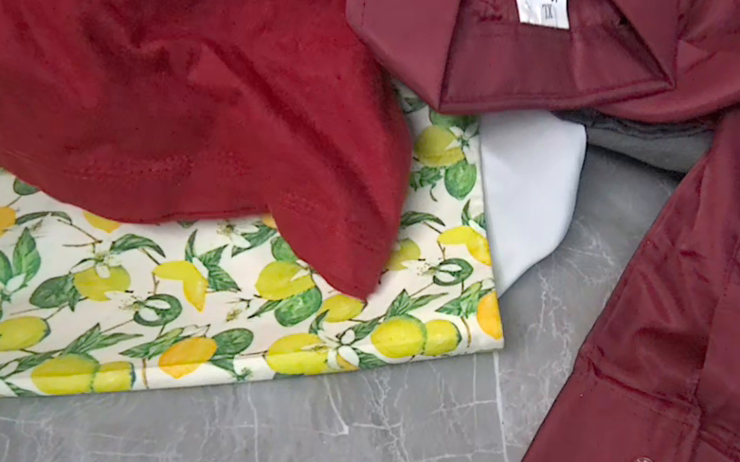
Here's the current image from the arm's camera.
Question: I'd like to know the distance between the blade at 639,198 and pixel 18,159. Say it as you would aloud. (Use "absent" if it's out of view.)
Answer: absent

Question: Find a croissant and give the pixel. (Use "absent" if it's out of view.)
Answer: absent

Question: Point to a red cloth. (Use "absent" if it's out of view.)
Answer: 137,11

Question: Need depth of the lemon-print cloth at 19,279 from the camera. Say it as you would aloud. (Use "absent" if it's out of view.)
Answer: Thirty-two centimetres

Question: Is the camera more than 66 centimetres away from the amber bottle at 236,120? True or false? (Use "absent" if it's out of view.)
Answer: absent

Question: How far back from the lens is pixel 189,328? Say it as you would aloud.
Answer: Thirty centimetres

